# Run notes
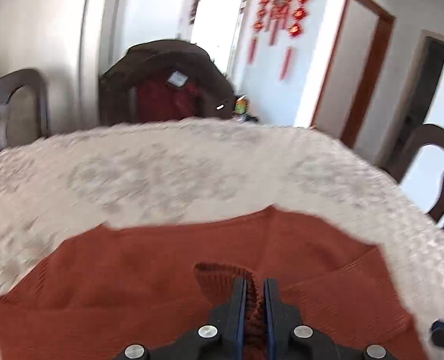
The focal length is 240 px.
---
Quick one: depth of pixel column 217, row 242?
22.6 centimetres
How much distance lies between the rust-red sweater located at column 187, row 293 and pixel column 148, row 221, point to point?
10.2 centimetres
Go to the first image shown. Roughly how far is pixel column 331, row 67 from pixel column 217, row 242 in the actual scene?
251.9 centimetres
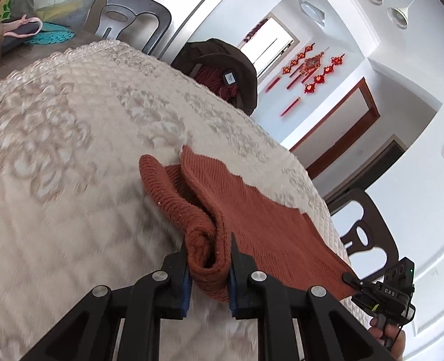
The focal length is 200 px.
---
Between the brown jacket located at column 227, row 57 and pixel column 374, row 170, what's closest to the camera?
the brown jacket located at column 227, row 57
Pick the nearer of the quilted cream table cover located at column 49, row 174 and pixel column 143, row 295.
pixel column 143, row 295
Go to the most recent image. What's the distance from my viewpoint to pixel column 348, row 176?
267.9 centimetres
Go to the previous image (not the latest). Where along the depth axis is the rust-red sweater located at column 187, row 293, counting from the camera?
17.4 centimetres
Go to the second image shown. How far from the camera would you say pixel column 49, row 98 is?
15.2 centimetres
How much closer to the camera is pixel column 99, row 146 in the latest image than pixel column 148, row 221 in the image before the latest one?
7.7 centimetres
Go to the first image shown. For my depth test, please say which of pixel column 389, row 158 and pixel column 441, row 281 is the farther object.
pixel column 389, row 158
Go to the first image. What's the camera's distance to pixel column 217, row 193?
30.6 centimetres
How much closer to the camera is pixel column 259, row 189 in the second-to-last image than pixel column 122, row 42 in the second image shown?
10.0 centimetres
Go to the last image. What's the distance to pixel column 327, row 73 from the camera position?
218.7 centimetres
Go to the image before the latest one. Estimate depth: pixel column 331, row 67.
210.7 centimetres
